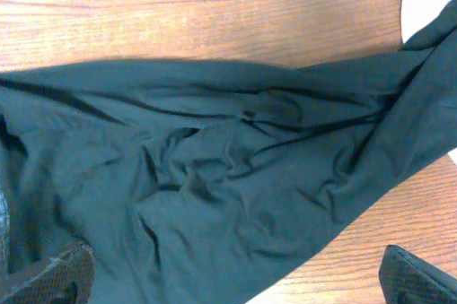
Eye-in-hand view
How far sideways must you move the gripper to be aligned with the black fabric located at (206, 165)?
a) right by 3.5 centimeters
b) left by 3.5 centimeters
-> b) left by 3.5 centimeters
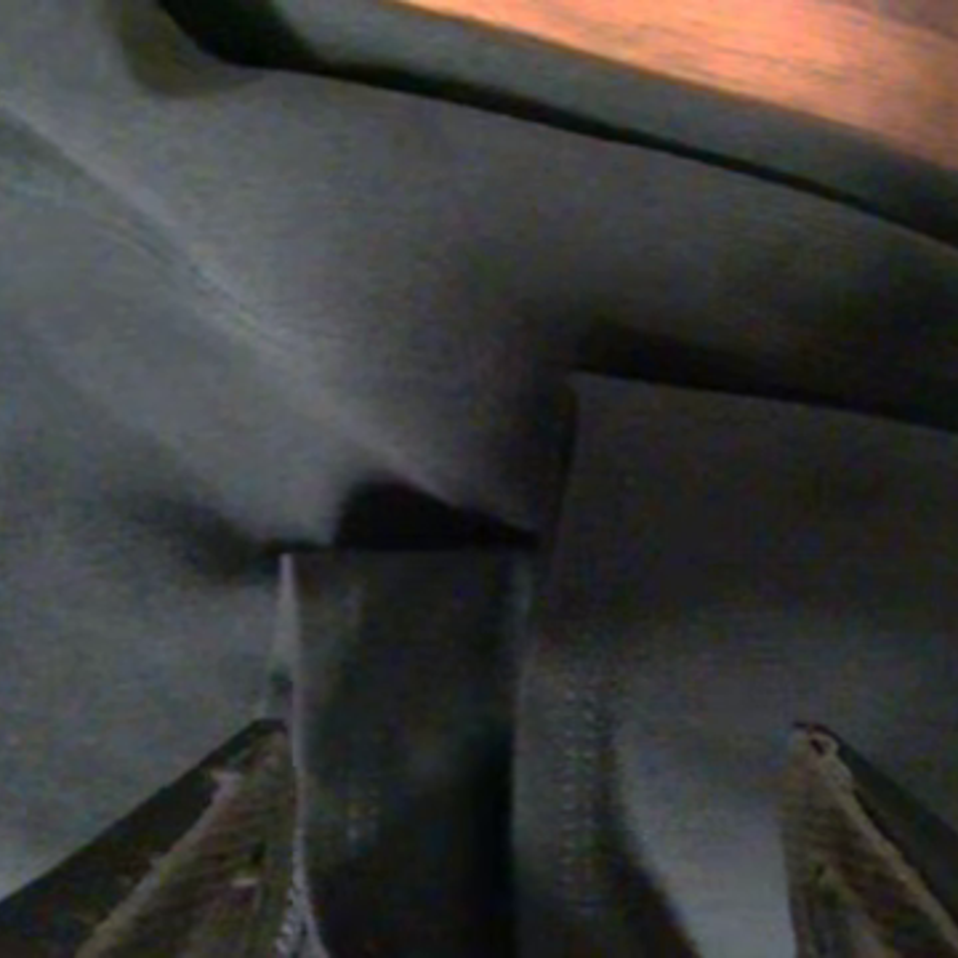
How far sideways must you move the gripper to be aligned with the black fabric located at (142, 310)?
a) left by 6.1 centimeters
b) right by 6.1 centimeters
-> a) left by 6.1 centimeters
